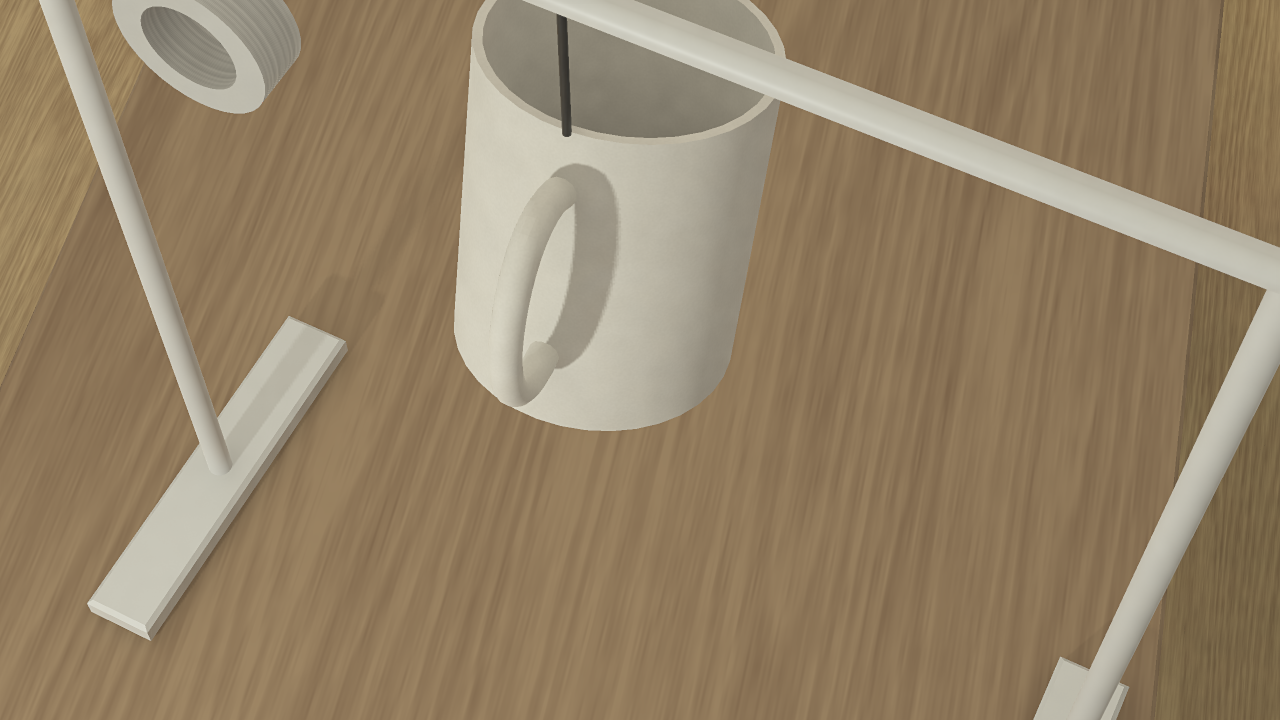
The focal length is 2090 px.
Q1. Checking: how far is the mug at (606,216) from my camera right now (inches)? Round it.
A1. About 23 inches

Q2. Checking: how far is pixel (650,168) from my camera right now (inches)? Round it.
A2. About 23 inches

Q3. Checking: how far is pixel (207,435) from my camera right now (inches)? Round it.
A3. About 34 inches

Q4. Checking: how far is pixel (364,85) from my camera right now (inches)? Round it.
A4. About 41 inches

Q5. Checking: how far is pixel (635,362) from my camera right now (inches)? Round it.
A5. About 25 inches

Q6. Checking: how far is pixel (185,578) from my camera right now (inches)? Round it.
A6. About 35 inches

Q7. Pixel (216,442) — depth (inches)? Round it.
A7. About 35 inches

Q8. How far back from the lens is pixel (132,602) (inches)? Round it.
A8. About 34 inches

